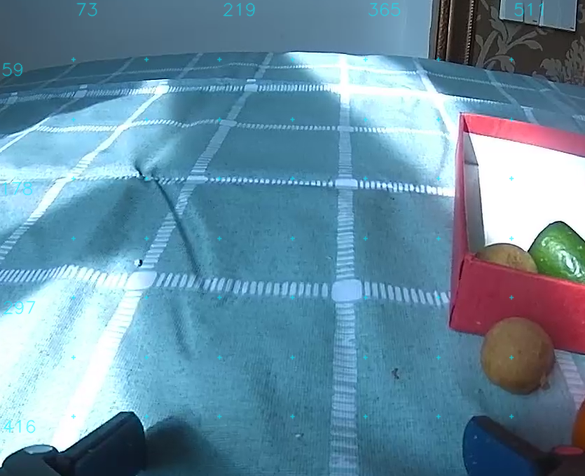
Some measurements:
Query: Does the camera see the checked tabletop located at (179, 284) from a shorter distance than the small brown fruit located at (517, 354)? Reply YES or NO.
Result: NO
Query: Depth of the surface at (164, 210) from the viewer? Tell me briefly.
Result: Estimated at 11.0 in.
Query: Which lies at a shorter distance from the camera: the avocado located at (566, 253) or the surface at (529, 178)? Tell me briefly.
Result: The avocado located at (566, 253) is closest.
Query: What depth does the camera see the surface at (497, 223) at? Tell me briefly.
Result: It's roughly 10.6 in from the lens.
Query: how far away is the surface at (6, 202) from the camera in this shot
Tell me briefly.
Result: 11.6 in from the camera.
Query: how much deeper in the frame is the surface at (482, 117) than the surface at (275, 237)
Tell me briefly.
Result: Estimated 2.7 in.
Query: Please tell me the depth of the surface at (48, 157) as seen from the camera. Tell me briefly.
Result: Approximately 14.0 in.
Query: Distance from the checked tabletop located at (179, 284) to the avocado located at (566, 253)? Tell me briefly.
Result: The distance is about 6.5 in.
